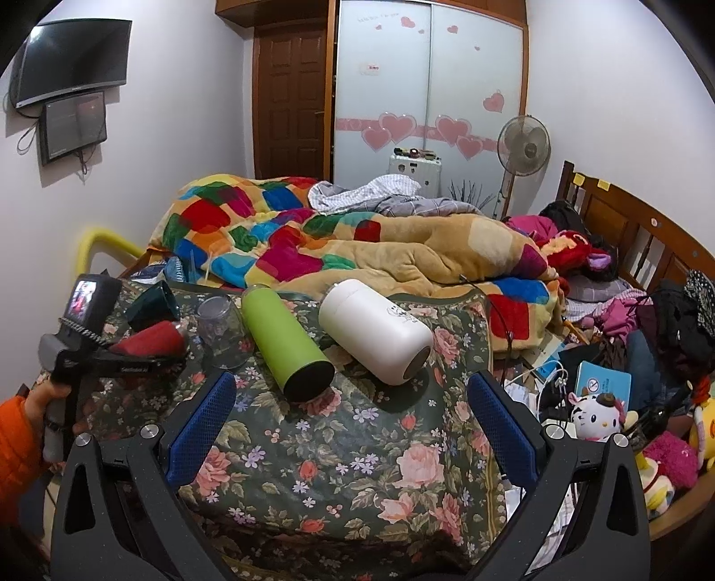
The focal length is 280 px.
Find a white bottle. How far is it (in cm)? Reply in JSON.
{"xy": [393, 343], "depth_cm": 29.1}
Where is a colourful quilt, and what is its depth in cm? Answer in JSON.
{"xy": [244, 230], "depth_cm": 86.8}
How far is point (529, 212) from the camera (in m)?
1.69
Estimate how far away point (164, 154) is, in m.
1.41
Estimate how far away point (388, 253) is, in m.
0.72
